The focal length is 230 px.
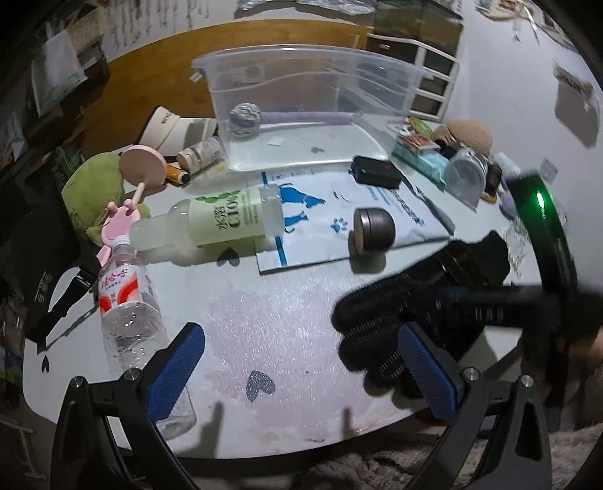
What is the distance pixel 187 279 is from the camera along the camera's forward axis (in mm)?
247

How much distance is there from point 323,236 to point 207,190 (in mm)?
204

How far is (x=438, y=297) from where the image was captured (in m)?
0.163

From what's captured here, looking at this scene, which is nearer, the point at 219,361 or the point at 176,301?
the point at 219,361

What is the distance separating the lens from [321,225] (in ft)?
0.960

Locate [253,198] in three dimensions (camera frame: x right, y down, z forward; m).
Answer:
(-0.049, -0.064, 0.239)

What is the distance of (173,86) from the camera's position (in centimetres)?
76.4

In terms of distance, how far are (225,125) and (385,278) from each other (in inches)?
12.31

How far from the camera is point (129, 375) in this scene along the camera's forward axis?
0.062 meters

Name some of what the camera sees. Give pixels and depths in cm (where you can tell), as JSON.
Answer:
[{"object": "grey yarn ball", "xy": [245, 117], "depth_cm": 29.4}, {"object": "clear plastic container", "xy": [312, 98]}, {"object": "clear plastic water bottle", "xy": [127, 313]}]

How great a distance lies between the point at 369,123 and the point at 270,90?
0.593ft

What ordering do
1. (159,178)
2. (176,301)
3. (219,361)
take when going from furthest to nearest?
(159,178) → (176,301) → (219,361)

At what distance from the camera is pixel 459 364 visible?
0.191 m

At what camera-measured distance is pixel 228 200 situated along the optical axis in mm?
239

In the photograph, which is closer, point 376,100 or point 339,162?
point 376,100

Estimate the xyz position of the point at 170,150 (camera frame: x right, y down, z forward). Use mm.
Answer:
(-264, -220, 382)

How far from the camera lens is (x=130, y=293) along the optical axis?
0.171 metres

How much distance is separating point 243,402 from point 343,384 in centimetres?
9.4
